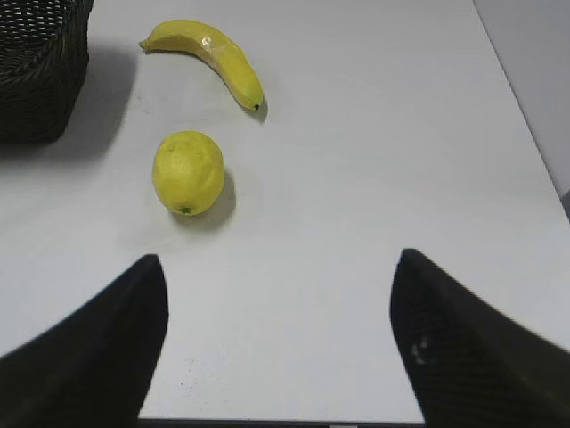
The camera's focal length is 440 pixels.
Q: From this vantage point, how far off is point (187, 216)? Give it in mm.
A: 399 mm.
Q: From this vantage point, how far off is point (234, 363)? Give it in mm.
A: 324 mm.
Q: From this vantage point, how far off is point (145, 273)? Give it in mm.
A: 103 mm.
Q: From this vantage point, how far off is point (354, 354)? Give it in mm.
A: 325 mm.
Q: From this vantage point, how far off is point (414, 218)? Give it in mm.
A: 394 mm.
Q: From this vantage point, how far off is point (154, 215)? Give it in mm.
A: 403 mm.
